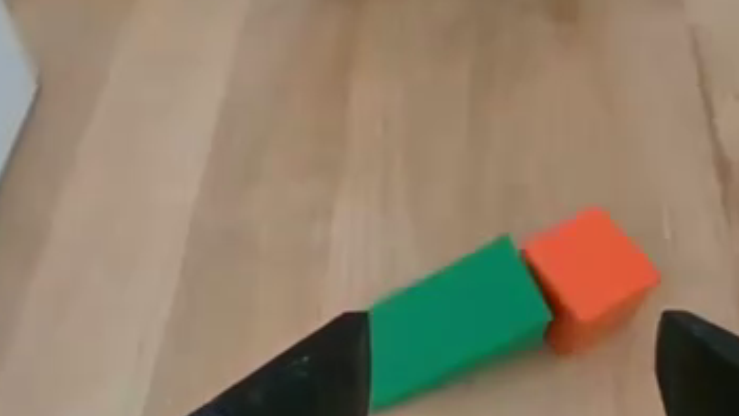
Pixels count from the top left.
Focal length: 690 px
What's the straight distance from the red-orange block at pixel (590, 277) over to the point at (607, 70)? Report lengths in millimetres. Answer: 114 millimeters.
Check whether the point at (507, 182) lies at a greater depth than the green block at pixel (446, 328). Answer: Yes.
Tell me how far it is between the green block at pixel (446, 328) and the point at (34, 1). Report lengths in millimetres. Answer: 223 millimeters.
